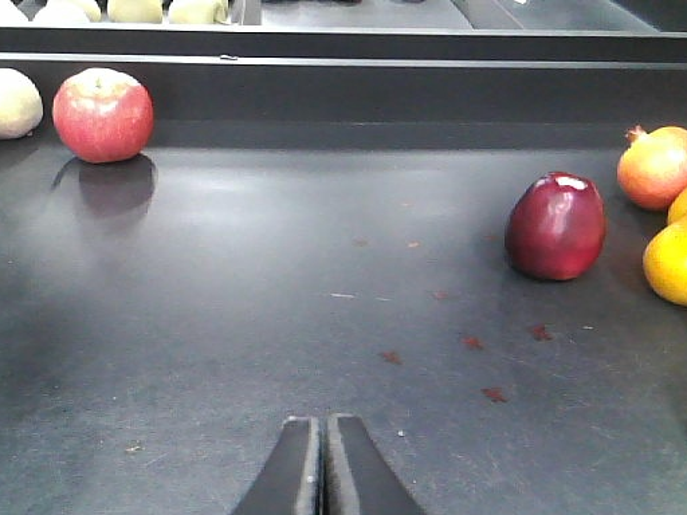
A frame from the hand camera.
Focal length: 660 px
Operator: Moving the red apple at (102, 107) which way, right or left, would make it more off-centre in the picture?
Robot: Left.
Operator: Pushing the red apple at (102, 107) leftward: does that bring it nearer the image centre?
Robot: No.
